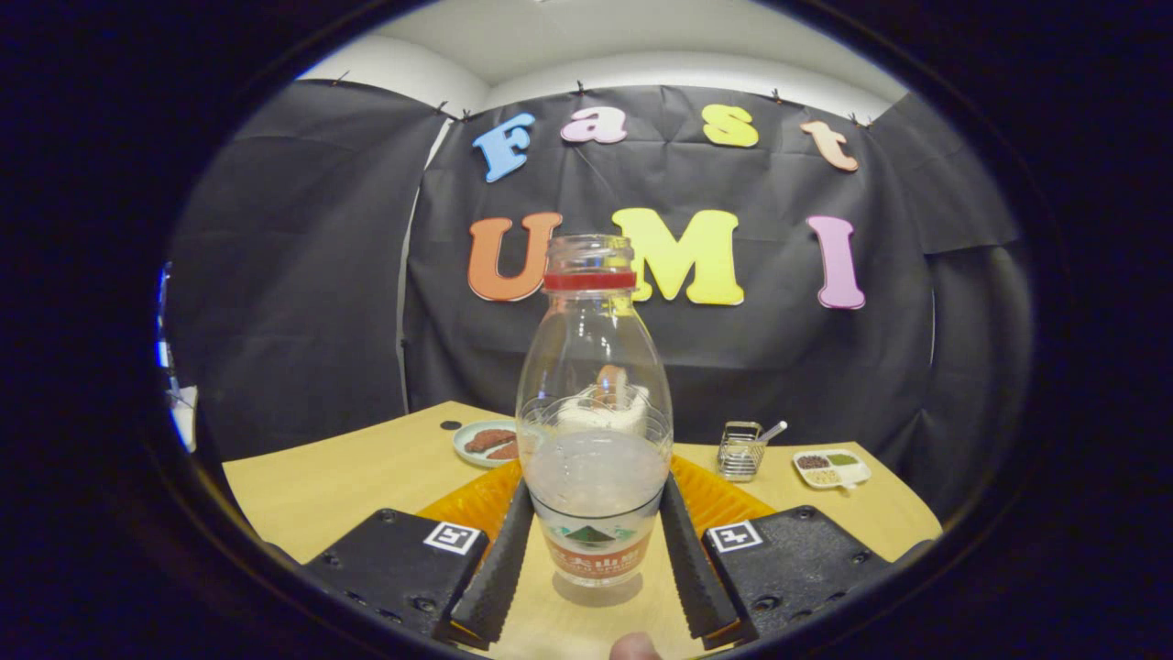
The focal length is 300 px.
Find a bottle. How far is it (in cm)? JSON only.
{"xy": [592, 388], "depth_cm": 9.3}
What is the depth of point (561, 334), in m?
0.098
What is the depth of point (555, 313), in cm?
10.1
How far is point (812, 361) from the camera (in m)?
0.591
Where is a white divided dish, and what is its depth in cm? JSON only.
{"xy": [502, 424], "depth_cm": 60.5}
